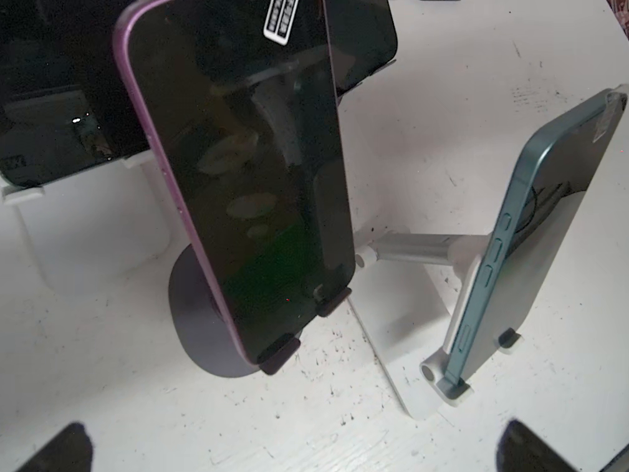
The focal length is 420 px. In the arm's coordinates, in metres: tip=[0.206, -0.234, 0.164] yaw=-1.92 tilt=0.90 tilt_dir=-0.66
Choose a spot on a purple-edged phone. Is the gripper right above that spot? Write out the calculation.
Purple-edged phone: at (234, 96)
Spot straight below the gripper: (183, 407)
Error right in the picture ~ -0.014 m, ignoring height (the point only appears right of the landing spot because of the viewpoint)
Error up in the picture ~ 0.090 m
Picture right, in the arm's axes = (cos(yaw), sin(yaw)) = (cos(-1.92), sin(-1.92)) = (-0.342, -0.940)
Picture up, in the arm's axes = (-sin(yaw), cos(yaw)) = (0.940, -0.342)
Move = error right * picture right + error up * picture up = -0.014 * (-0.342, -0.940) + 0.090 * (0.940, -0.342) = (0.089, -0.018) m
Target = tip + move = (0.206, -0.234) + (0.089, -0.018) = (0.295, -0.252) m
Distance to move = sqrt(0.089**2 + (-0.018)**2) = 0.091 m
Lined up (within 0.02 m)? 0.091 >= 0.02, so no
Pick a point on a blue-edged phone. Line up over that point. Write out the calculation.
Blue-edged phone: at (558, 164)
Spot straight below the gripper: (183, 407)
Error right in the picture ~ 0.108 m
Error up in the picture ~ 0.082 m
Picture right, in the arm's axes = (cos(yaw), sin(yaw)) = (cos(-1.92), sin(-1.92)) = (-0.342, -0.940)
Picture up, in the arm's axes = (-sin(yaw), cos(yaw)) = (0.940, -0.342)
Move = error right * picture right + error up * picture up = 0.108 * (-0.342, -0.940) + 0.082 * (0.940, -0.342) = (0.040, -0.130) m
Target = tip + move = (0.206, -0.234) + (0.040, -0.130) = (0.246, -0.364) m
Distance to move = sqrt(0.040**2 + (-0.130)**2) = 0.136 m
Lined up to begin with (within 0.02 m)? 0.136 >= 0.02, so no
